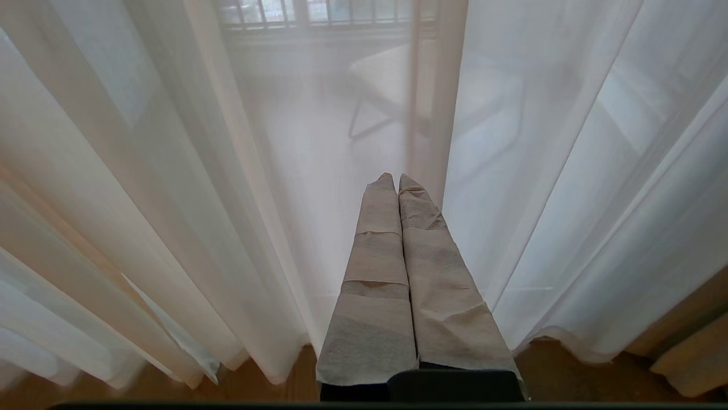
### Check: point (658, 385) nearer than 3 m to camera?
yes

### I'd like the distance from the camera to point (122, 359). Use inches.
42.1 in

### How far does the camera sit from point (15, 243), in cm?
55.4 cm

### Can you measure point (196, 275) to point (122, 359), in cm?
61.6 cm

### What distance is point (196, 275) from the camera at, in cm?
70.5 cm

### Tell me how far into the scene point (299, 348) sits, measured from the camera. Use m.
1.134 m

